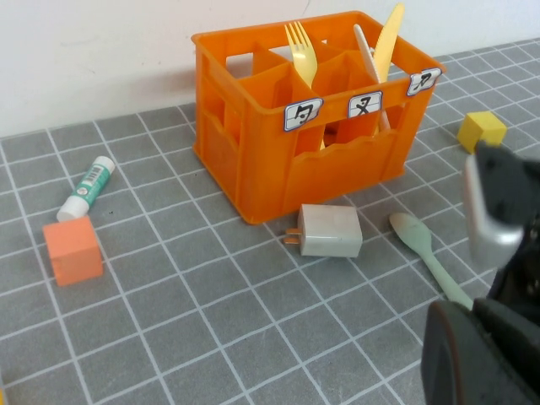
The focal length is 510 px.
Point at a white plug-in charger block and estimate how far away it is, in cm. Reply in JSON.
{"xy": [329, 231], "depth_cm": 46.5}
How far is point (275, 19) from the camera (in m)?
0.62
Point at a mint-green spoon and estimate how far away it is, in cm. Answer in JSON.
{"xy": [409, 228], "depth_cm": 51.6}
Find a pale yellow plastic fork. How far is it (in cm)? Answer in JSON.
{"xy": [305, 59], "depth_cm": 49.3}
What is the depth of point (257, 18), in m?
0.60
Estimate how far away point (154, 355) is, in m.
0.39
